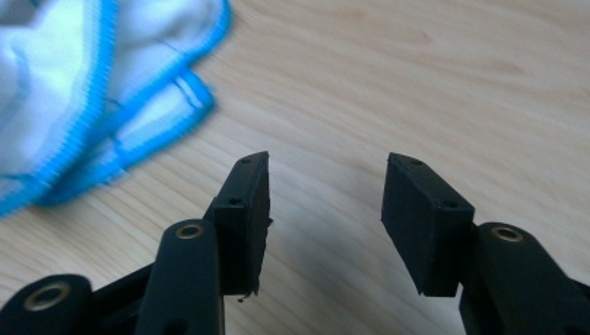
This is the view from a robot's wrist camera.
Question: Give me the depth of the surface at (168, 173). Measure in meters.
Answer: 0.139 m

Question: The cloth at (53, 84) is how far from the camera? Measure in meters.
Answer: 0.156 m

Question: Work out how far the surface at (552, 182) is from the camera's viewpoint. Measure in meters.
Answer: 0.133 m

Question: How far is the surface at (570, 98) from me, looking through this camera? Measure in meters.
Answer: 0.156 m

Question: Depth of the surface at (228, 161) from the viewer? Measure in meters.
Answer: 0.141 m

